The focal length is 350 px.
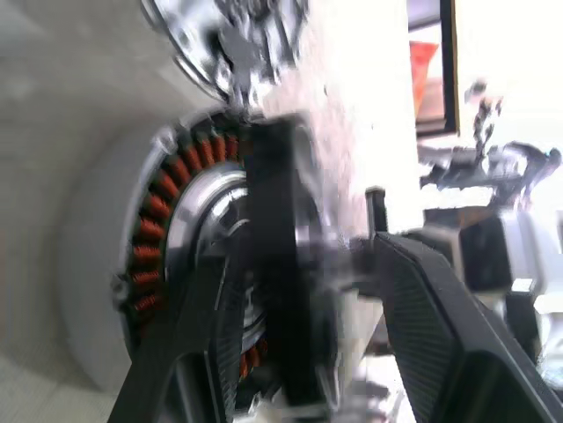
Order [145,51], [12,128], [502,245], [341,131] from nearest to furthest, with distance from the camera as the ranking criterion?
[12,128], [145,51], [502,245], [341,131]

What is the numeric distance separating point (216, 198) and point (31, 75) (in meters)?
0.056

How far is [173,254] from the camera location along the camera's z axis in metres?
0.090

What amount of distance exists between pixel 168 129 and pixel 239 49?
3.5cm

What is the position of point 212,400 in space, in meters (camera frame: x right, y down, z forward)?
(-0.013, 0.036, 0.066)

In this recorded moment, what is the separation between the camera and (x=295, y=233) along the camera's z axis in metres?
0.093

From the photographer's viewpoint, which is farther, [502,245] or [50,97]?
[502,245]

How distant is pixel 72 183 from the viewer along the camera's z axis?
9.2 centimetres

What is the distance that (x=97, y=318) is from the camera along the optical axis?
82mm

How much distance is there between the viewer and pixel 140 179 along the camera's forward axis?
0.268ft

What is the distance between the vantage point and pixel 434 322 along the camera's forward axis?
0.065 m

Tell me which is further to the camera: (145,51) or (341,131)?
(341,131)

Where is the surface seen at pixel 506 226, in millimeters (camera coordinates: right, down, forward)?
(109, 6, 164)

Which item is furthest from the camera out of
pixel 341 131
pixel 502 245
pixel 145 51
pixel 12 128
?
pixel 341 131

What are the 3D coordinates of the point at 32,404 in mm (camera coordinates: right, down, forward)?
(-59, 45, 82)

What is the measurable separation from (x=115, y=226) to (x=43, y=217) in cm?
2.2

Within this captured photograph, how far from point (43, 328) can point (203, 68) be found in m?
0.078

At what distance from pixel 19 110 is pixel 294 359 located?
9.2cm

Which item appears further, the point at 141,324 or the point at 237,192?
the point at 237,192

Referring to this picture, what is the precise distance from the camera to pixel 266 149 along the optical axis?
0.105 meters

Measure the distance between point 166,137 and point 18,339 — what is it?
6.0 centimetres

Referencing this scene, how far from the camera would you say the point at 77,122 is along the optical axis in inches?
3.67

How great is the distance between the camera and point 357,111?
31.3 centimetres
